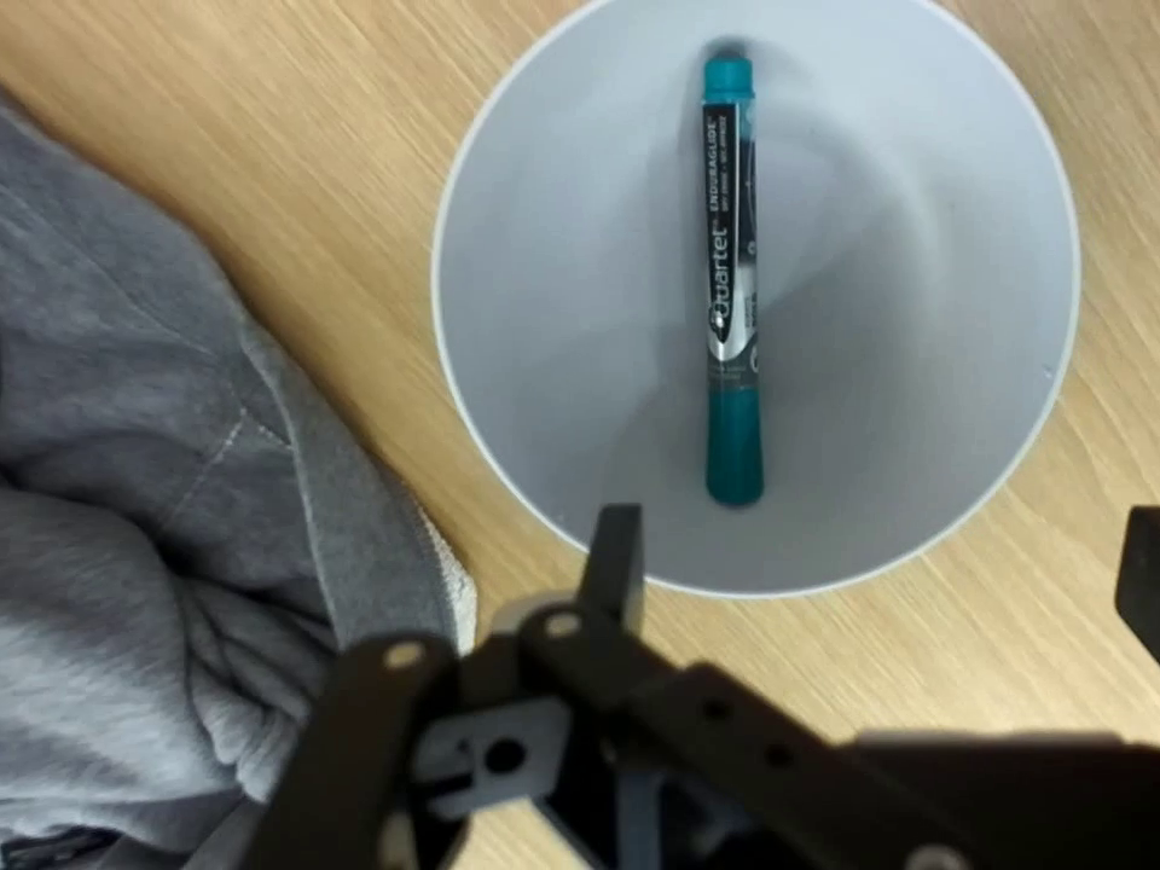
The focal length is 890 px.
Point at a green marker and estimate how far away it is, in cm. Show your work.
Pixel: (734, 266)
Endpoints: (730, 54), (735, 506)
Apparent size = √((735 - 730)² + (506 - 54)²) = 452 px
Actual size ≈ 13.4 cm
Depth = focal length · actual size / apparent size = 890 · 13.4 / 452 = 26.4 cm
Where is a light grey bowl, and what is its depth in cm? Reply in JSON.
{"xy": [561, 278], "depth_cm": 27.7}
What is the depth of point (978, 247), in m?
0.26
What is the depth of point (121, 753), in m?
0.28
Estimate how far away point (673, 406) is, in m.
0.30
